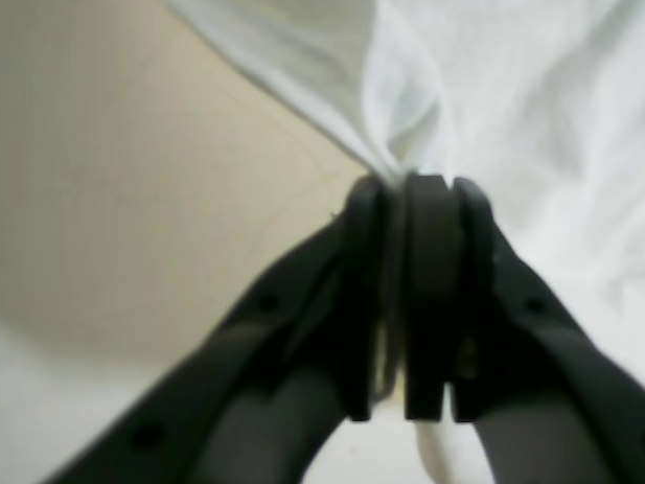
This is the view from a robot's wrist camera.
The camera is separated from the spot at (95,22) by 0.167 m.
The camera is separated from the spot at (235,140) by 0.174 m.
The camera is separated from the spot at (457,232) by 0.093 m.
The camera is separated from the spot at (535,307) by 0.081 m.
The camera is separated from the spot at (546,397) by 0.070 m.
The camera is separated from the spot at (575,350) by 0.071 m.
